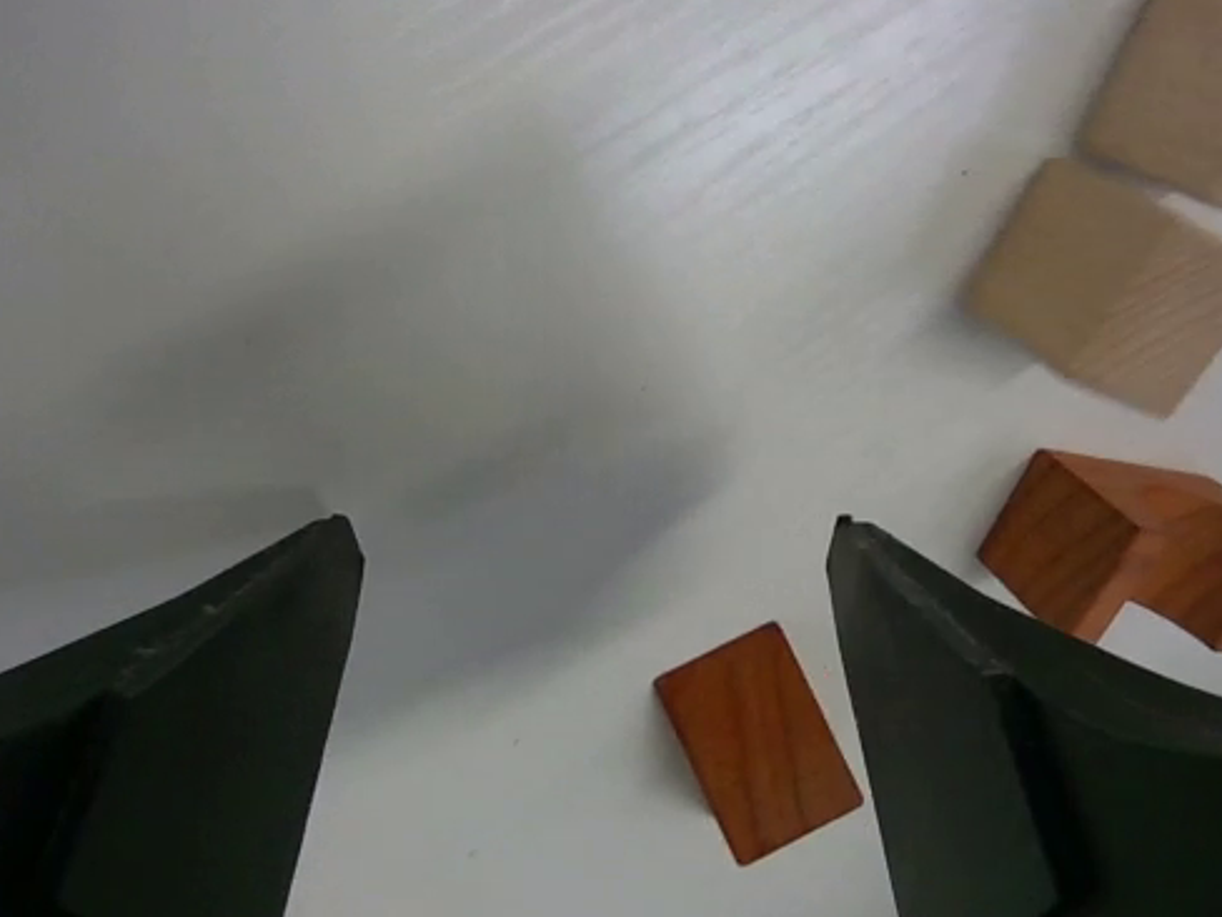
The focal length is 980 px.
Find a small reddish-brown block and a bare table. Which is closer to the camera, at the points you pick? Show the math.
Small reddish-brown block: at (757, 740), depth: about 20.3 cm
Bare table: at (324, 119), depth: about 12.7 cm
Compare the depths: 12.7 < 20.3
Answer: bare table
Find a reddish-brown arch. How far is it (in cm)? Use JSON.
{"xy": [1143, 547], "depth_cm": 18.8}
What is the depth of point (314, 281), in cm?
13.7
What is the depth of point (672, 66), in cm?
13.8
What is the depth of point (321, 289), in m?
0.138
